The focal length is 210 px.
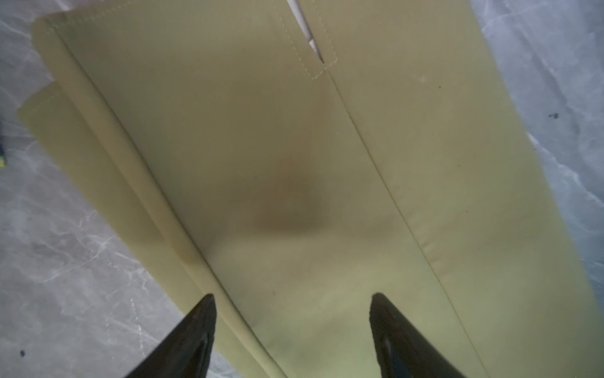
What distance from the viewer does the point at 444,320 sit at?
5.58 inches

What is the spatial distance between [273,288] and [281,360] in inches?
1.91

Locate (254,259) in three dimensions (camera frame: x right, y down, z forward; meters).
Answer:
(-0.027, 0.046, 0.141)

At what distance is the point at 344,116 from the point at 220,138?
0.257 ft

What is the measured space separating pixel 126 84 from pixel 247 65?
74 mm

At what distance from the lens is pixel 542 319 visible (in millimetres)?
141

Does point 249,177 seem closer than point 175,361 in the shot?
No

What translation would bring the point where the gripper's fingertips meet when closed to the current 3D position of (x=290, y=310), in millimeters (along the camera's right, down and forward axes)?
(-2, 29, 50)

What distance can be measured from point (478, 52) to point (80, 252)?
282 mm

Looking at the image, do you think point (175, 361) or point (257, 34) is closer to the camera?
point (175, 361)

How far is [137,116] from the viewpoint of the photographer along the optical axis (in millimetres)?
130

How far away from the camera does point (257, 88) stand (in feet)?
0.426

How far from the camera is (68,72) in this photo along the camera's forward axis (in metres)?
0.127

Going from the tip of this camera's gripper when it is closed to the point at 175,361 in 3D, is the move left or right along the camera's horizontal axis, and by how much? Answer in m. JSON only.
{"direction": "left", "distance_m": 0.033}

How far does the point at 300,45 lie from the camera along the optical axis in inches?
5.05

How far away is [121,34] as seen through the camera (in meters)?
0.126

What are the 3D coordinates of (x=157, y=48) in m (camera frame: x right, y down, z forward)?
(-0.082, -0.077, 0.127)

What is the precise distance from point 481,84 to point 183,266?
22.2 centimetres

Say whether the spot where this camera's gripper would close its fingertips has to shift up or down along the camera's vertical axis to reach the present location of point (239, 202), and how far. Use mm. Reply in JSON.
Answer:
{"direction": "up", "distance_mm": 41}

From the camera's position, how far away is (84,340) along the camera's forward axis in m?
0.142

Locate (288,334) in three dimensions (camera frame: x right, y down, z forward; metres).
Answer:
(-0.004, 0.096, 0.145)

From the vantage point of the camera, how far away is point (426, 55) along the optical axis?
13.1 cm

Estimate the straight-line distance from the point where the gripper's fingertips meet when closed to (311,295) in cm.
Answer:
5.5

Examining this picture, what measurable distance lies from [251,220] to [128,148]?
0.087 m

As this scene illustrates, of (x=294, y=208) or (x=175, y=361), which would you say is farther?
(x=294, y=208)
